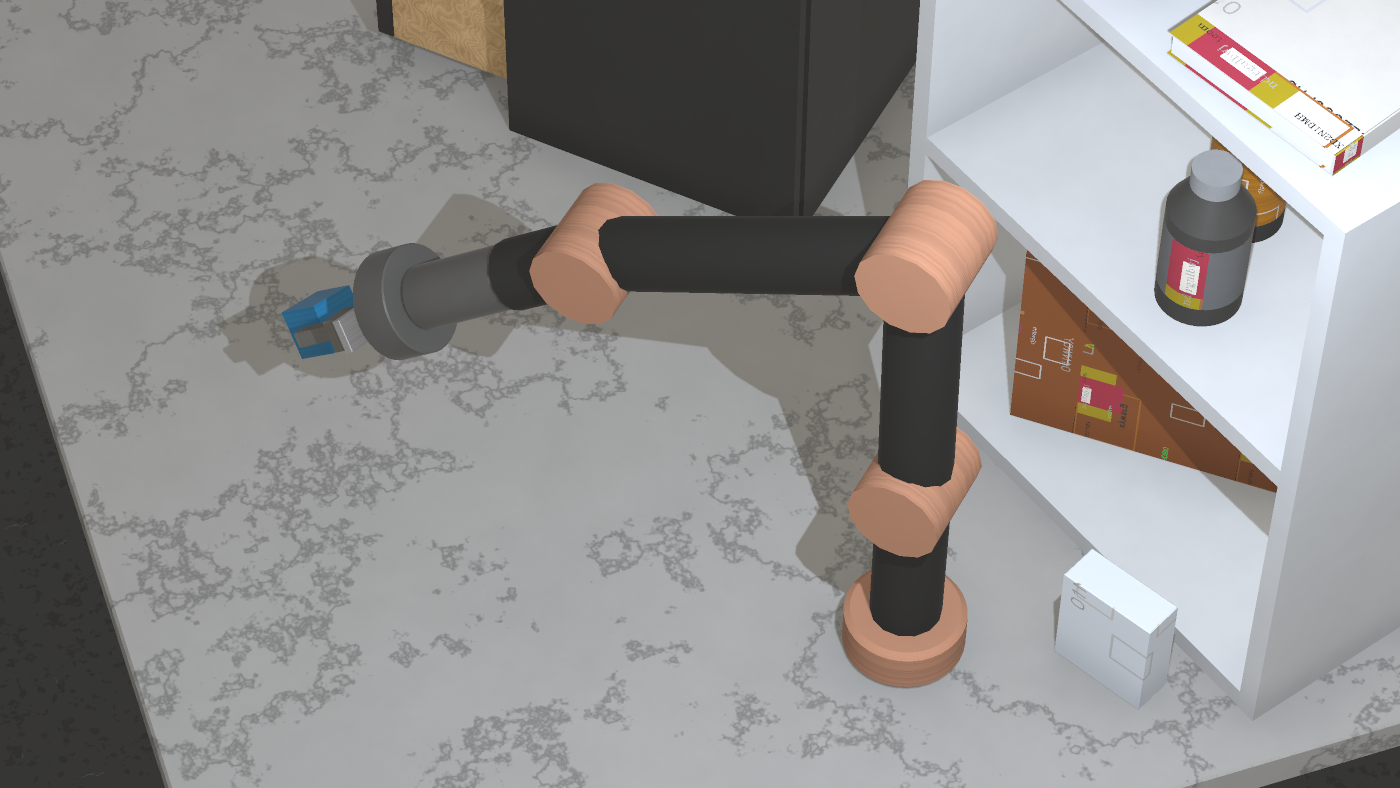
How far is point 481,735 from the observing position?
251.1 centimetres

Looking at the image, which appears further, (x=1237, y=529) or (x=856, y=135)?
(x=856, y=135)

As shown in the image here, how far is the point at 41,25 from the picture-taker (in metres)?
2.91

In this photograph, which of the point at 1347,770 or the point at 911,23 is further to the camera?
the point at 1347,770

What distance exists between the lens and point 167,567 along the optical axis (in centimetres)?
259.5

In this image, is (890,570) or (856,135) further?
(856,135)

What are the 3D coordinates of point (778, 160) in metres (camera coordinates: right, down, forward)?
(0.054, -0.159, 2.733)

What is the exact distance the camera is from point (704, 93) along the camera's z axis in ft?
8.92

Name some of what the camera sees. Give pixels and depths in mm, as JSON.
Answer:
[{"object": "box", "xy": [1115, 628], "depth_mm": 2489}]

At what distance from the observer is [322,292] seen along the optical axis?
2623 millimetres

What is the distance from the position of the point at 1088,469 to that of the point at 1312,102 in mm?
476

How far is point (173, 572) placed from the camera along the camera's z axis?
2592 millimetres

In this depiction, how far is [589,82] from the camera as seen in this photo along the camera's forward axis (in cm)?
276.9

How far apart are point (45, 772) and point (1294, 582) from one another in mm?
1237

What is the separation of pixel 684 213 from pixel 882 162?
0.486 feet

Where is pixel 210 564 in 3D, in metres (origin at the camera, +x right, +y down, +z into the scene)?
(-0.317, 0.110, 2.597)

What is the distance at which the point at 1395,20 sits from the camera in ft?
7.40

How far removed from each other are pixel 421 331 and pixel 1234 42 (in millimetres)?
592
